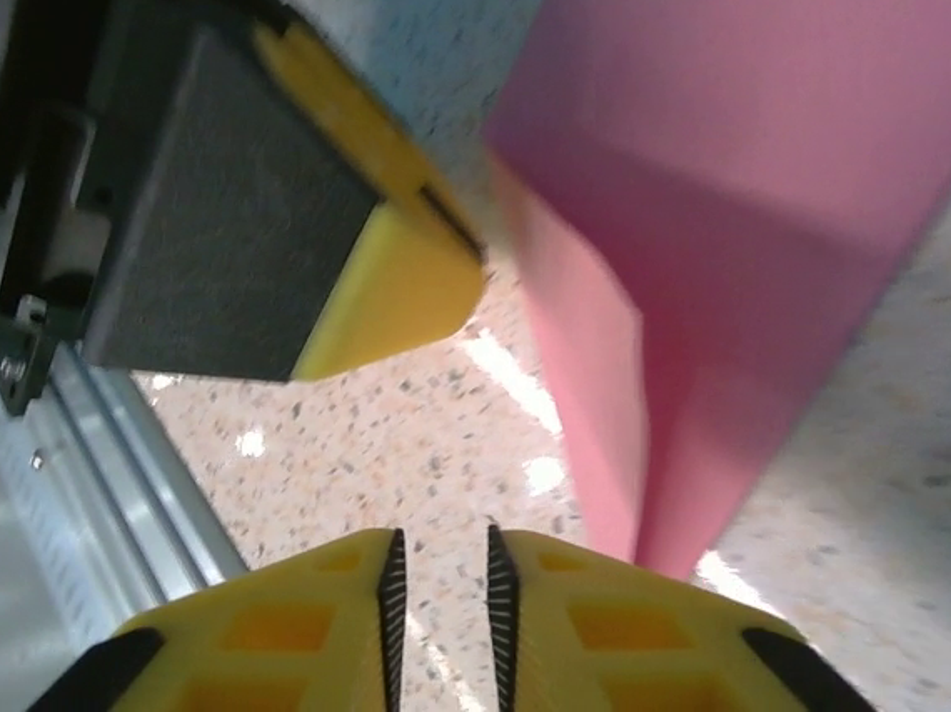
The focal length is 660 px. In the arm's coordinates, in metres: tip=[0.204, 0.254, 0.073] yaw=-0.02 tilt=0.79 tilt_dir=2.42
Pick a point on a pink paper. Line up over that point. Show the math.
Pink paper: at (733, 102)
Spot straight below the gripper: (628, 475)
Gap right in the image ≈ 0.024 m
Gap up in the image ≈ 0.079 m
Image right, in the arm's axes = (cos(yaw), sin(yaw)) = (cos(-0.02), sin(-0.02)) = (1.000, -0.020)
Image up, in the arm's axes = (-sin(yaw), cos(yaw)) = (0.020, 1.000)
Move = gap right × image right + gap up × image up = 0.024 × (1.000, -0.020) + 0.079 × (0.020, 1.000) = (0.026, 0.079) m
Goal = tip + move = (0.204, 0.254) + (0.026, 0.079) = (0.230, 0.333) m
Length of the move = √(0.026² + 0.079²) = 0.083 m
Lined up already (within 0.02 m)? 0.083 ≥ 0.02, so no
